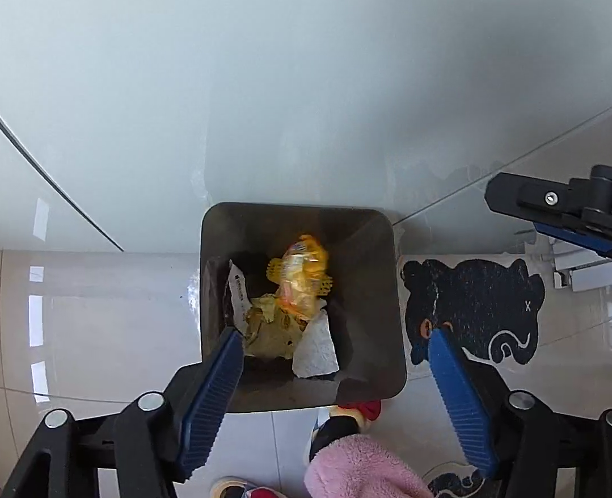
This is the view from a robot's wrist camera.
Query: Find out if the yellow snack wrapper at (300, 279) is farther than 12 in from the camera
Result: Yes.
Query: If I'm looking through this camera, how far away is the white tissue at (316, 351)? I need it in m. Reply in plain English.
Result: Along the camera's viewing axis, the white tissue at (316, 351) is 0.477 m out.
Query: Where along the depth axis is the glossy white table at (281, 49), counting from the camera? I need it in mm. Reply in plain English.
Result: Measured from the camera, the glossy white table at (281, 49) is 136 mm away.
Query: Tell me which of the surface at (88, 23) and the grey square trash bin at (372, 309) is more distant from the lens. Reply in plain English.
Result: Out of the surface at (88, 23) and the grey square trash bin at (372, 309), the one further from the camera is the grey square trash bin at (372, 309).
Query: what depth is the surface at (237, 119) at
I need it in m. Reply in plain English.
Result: From where the picture was taken, the surface at (237, 119) is about 0.194 m away.
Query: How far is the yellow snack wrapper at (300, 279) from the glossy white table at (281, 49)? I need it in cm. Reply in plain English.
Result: Straight-line distance, the yellow snack wrapper at (300, 279) to the glossy white table at (281, 49): 34.2 cm.
